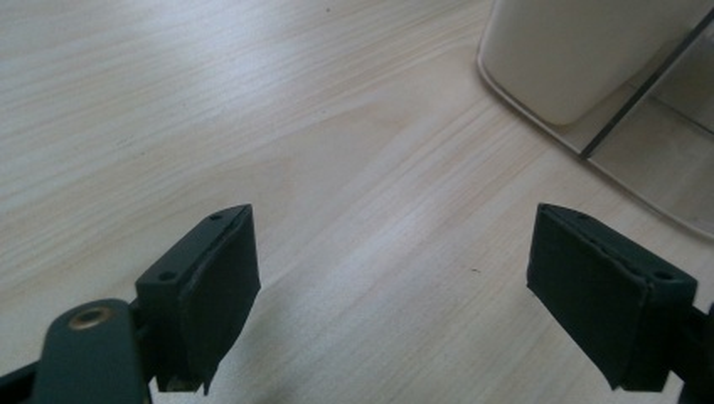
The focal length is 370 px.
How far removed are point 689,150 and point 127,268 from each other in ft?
0.785

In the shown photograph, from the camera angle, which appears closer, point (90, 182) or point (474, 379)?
point (474, 379)

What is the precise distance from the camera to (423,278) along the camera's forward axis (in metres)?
0.127

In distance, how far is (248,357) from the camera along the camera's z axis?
0.110m

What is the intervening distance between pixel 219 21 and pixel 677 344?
225 millimetres

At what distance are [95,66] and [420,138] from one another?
6.23 inches

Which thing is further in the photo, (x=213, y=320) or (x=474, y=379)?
(x=474, y=379)

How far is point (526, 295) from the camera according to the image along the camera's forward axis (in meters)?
0.126

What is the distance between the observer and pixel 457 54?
0.640 ft

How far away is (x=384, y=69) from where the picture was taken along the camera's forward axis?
18.5cm

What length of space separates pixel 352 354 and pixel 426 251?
44 millimetres

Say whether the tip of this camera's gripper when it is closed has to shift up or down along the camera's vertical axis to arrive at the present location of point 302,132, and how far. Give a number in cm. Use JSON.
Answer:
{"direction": "up", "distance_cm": 3.8}

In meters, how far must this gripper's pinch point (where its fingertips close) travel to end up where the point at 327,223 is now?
0.031

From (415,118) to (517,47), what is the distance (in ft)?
0.169

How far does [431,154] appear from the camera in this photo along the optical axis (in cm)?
15.7

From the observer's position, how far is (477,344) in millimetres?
116

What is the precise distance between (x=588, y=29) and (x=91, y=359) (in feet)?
0.546

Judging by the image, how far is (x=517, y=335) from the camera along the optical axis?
0.118 m

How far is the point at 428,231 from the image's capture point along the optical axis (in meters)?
0.137

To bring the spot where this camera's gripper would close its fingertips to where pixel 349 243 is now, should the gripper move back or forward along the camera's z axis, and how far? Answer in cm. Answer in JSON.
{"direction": "forward", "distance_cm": 1.9}

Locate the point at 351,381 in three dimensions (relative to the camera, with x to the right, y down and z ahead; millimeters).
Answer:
(-2, 53, 108)

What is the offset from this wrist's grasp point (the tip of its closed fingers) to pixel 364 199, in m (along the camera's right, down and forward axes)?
(-0.007, -0.009, 0.029)

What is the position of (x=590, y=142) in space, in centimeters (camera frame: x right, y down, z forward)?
(9.9, -2.5, 15.4)

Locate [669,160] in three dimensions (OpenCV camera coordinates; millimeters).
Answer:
(140, -19, 163)

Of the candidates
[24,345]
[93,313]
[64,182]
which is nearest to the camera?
[93,313]

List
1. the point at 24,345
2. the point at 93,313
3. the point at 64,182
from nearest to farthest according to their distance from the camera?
the point at 93,313 < the point at 24,345 < the point at 64,182

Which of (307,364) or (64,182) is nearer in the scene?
(307,364)
